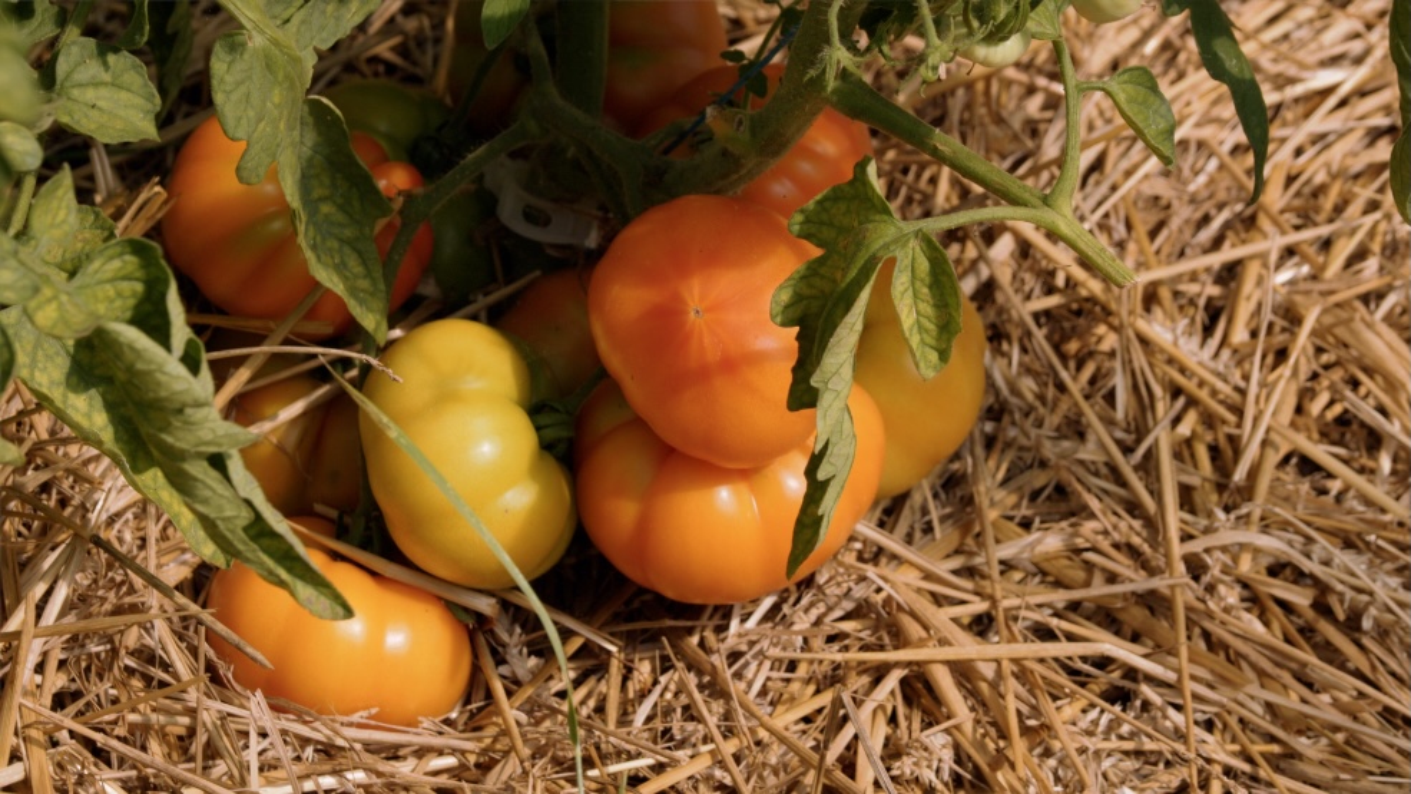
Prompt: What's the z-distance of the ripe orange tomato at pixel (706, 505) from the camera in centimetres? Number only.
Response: 52.6

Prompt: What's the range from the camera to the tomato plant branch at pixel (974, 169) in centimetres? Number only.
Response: 46.5

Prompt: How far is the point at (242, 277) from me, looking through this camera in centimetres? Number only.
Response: 55.3

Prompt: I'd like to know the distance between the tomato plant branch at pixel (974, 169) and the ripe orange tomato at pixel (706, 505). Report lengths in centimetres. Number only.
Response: 12.4

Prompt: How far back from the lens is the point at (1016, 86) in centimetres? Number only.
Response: 70.8

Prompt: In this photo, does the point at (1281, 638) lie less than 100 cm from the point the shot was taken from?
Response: yep

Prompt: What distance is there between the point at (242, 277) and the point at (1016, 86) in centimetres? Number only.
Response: 30.5

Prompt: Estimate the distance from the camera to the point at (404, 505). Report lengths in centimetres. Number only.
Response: 51.7

